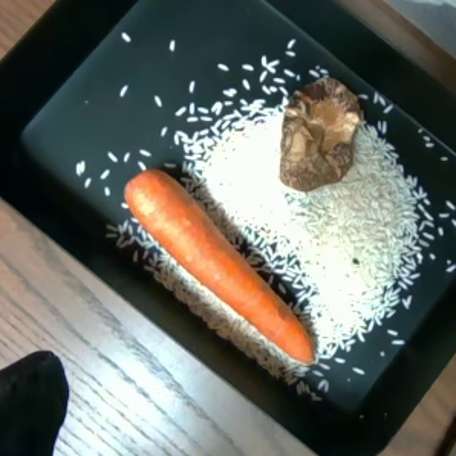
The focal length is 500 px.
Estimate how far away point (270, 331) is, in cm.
26.4
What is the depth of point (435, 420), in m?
0.282
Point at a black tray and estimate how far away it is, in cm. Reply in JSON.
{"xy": [45, 117], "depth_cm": 28.4}
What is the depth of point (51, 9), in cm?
25.1
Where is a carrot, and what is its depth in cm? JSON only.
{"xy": [167, 211], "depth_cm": 25.3}
